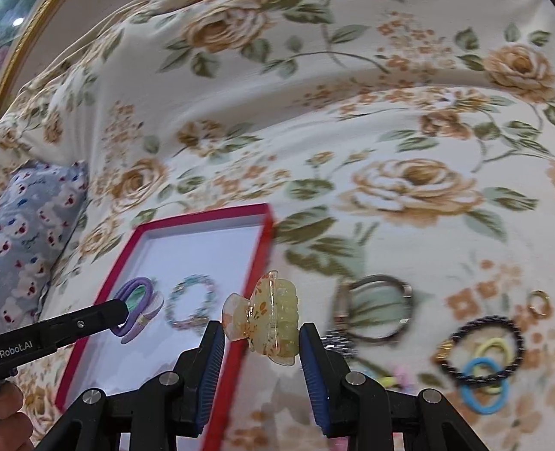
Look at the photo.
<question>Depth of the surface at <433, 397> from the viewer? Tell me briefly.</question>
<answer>It's about 6.0 cm away.</answer>
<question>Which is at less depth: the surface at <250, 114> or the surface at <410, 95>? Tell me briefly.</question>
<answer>Going with the surface at <410, 95>.</answer>
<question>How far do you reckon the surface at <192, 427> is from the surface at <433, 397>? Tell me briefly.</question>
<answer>Approximately 7.5 cm.</answer>
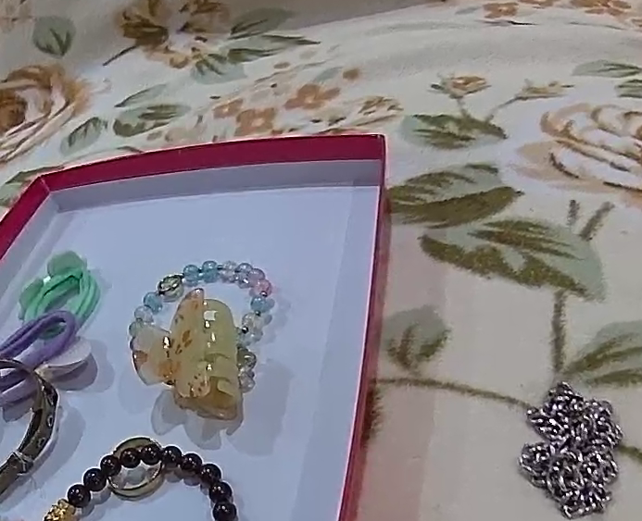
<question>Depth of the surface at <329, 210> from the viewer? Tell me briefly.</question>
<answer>It's about 29.0 cm away.</answer>
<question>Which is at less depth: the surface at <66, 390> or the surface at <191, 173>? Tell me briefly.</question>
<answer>Going with the surface at <66, 390>.</answer>
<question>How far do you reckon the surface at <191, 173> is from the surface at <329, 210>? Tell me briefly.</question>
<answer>Approximately 8.6 cm.</answer>
